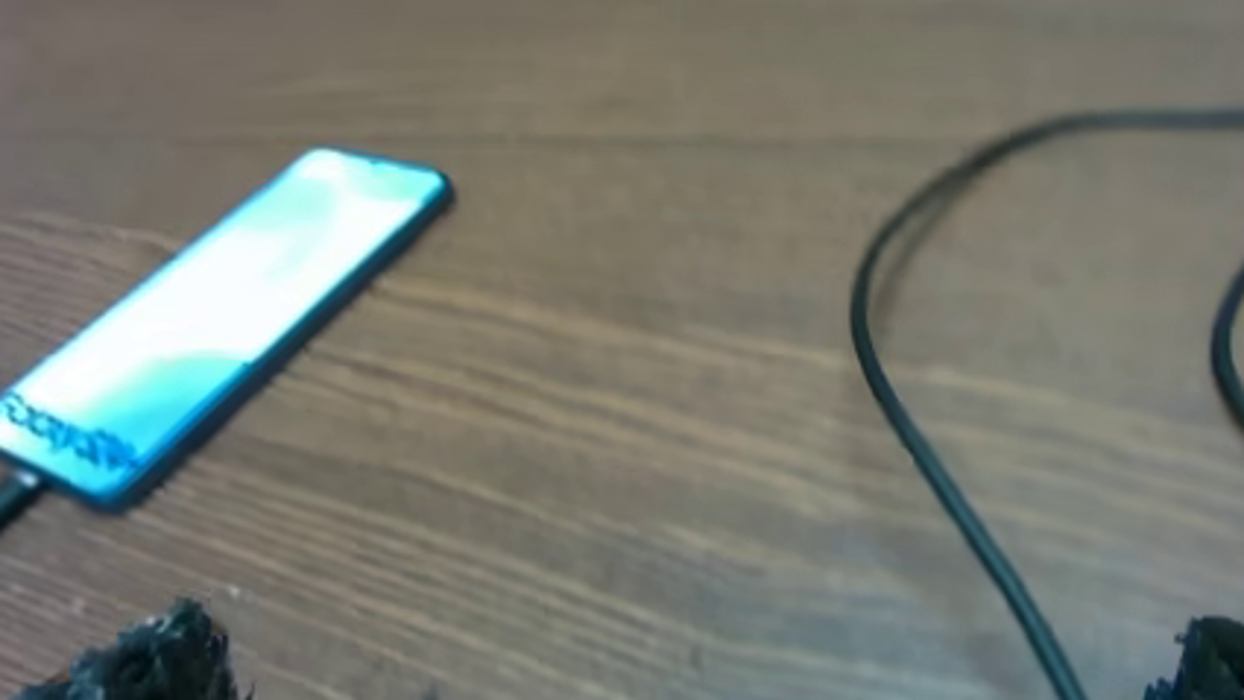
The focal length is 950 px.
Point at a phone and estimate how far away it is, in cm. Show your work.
Location: (130, 393)
Edge pixels: (36, 474), (414, 164)
Span in pixels = √((414 − 36)² + (474 − 164)²) = 489 px
Actual span ≈ 15.7 cm
Depth = focal length × actual span ÷ span in pixels = 950 × 15.7 ÷ 489 = 30.5 cm
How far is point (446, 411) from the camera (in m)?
0.278
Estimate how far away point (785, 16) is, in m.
0.428
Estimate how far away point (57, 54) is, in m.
0.509
